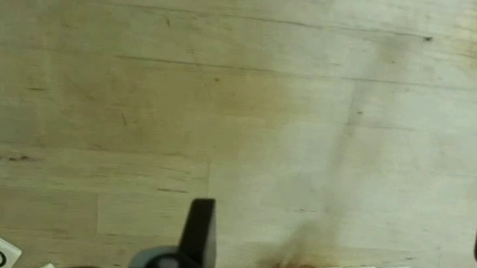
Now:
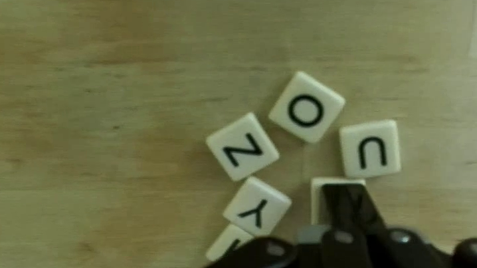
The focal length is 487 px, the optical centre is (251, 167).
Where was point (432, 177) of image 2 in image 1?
out of view
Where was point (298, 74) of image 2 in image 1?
out of view
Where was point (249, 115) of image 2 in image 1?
out of view
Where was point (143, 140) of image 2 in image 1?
out of view
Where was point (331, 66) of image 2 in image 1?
[13, 232]
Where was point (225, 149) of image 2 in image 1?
out of view
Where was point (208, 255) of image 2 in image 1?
out of view
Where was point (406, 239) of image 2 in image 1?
on the gripper
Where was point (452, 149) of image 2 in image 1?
out of view
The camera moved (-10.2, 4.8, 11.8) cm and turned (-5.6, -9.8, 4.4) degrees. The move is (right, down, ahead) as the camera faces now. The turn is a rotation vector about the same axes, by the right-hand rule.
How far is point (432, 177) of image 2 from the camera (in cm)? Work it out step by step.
Match in image 1: out of view, so can't triangulate
Depth by eye: about 17.1 cm
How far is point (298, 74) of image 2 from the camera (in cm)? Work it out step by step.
Match in image 1: out of view, so can't triangulate
Depth by eye: about 15.4 cm
